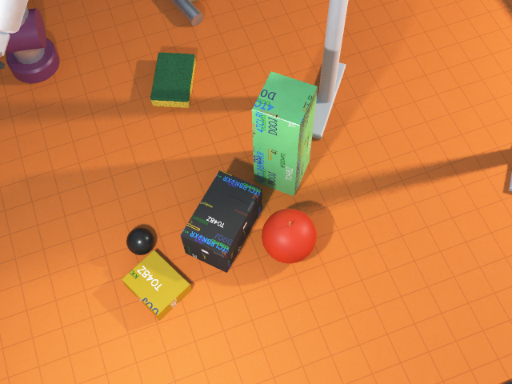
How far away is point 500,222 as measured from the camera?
1.049 m

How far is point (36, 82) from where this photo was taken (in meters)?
1.180

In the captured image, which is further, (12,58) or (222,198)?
(12,58)

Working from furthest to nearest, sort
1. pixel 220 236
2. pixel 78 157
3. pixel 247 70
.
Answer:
pixel 247 70, pixel 78 157, pixel 220 236

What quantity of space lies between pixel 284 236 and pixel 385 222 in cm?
18.7

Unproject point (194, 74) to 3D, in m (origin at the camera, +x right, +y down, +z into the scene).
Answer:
(-0.110, -0.209, 1.185)

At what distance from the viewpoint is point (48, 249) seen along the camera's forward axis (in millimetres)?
1038

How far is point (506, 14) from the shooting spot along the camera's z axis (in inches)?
48.94

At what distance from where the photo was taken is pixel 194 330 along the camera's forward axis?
0.976m

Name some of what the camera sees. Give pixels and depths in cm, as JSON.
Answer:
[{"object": "ball", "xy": [140, 241], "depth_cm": 99.8}]

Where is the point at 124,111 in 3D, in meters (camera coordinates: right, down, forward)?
(-0.228, -0.140, 1.155)

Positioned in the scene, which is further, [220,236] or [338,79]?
[338,79]

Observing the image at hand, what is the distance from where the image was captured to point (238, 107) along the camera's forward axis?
115.5 cm

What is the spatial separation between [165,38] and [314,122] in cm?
33.2

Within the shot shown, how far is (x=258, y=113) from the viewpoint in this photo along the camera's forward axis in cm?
90.3

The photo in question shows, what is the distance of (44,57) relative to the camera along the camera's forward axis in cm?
116.8

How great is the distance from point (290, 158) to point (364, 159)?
7.21 inches

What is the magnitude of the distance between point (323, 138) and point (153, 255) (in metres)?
0.349
